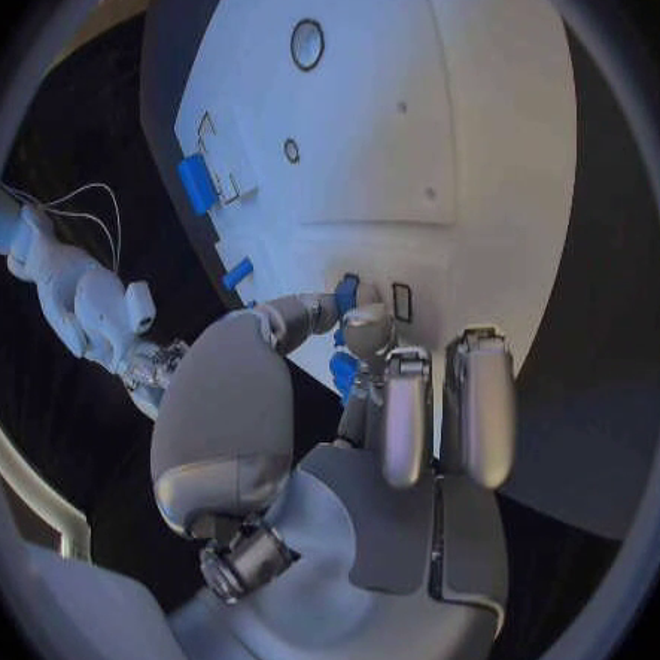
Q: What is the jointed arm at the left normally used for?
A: Moving and handling objects
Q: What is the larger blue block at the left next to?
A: It is next to the left edge of the large white panel.
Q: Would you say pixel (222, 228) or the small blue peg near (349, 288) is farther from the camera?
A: Pixel (222, 228).
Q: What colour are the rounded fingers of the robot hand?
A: The fingers are grey.
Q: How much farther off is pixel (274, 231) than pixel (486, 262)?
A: 98 millimeters.
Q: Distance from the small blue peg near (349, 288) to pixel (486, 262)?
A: 81 millimeters.
